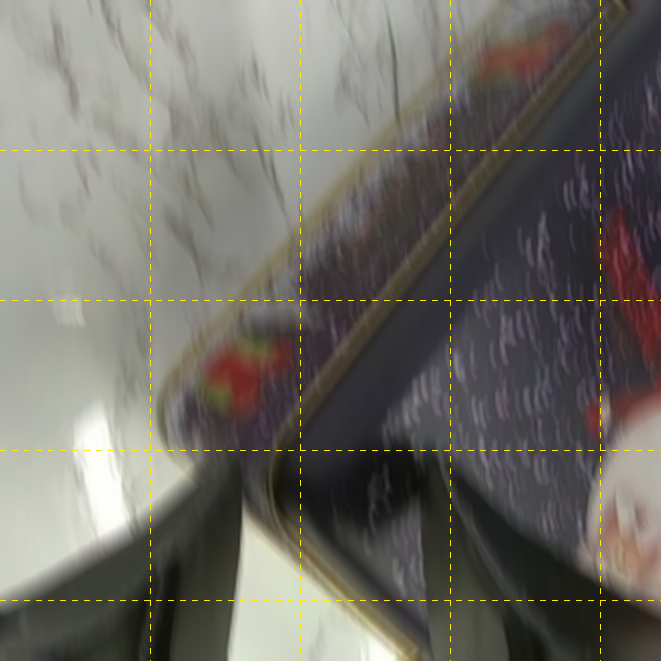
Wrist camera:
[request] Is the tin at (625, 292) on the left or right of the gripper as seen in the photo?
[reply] right
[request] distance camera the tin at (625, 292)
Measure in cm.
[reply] 18.1
